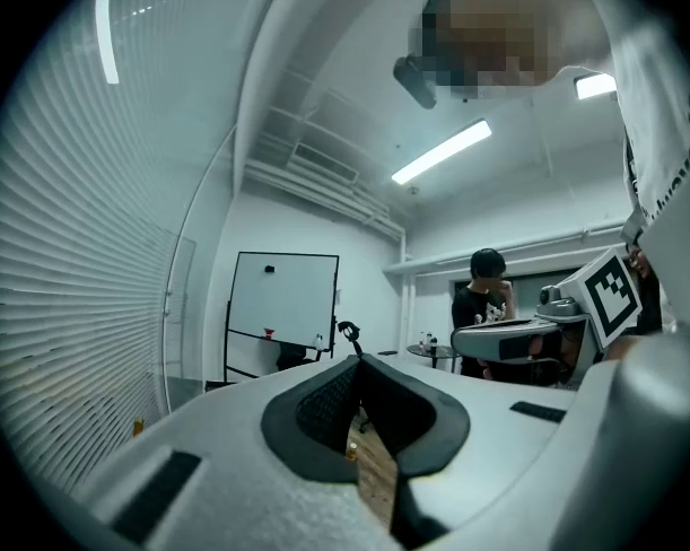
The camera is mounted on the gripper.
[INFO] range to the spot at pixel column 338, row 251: 2.8 m
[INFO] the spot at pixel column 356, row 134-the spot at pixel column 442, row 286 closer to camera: the spot at pixel column 356, row 134
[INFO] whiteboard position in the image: column 282, row 305
